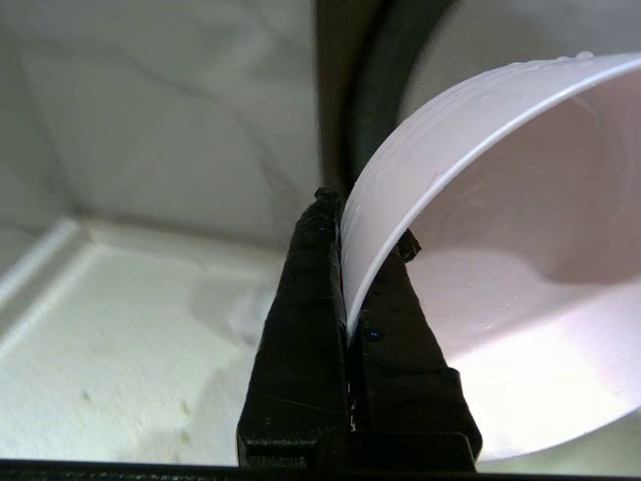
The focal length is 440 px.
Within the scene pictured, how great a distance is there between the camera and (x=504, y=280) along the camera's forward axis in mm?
162

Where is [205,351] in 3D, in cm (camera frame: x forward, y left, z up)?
(46.2, 12.4, -11.8)

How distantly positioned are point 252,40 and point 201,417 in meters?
0.356

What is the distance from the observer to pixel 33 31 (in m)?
0.425

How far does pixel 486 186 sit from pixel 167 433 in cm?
37.1

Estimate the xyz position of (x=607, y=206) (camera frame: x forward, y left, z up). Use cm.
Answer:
(14.7, -9.3, 1.1)

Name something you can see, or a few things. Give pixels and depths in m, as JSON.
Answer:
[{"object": "bowl", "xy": [537, 268], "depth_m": 0.161}]

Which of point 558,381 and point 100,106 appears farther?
point 100,106

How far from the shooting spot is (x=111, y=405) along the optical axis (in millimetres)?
408

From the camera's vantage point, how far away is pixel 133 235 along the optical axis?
0.560 metres

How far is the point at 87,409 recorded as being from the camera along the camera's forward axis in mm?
403

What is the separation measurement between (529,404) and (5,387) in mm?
469

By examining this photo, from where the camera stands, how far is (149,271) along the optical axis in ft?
1.761

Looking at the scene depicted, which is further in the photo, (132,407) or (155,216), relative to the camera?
(155,216)

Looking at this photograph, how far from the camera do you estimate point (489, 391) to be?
162 mm

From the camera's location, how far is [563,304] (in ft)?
0.528

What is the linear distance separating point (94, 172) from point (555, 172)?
52.4cm

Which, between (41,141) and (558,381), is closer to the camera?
(558,381)
